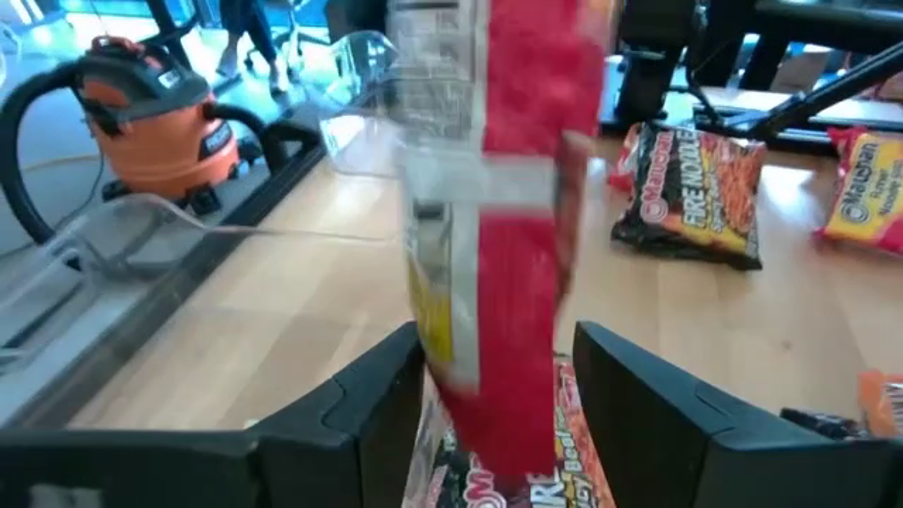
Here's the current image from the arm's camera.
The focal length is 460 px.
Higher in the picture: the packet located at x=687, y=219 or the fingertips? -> The packet located at x=687, y=219 is higher in the picture.
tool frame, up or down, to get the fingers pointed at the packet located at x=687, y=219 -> Move down.
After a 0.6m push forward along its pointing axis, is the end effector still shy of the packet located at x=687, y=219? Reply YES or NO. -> NO
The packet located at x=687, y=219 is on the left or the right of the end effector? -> The packet located at x=687, y=219? right.
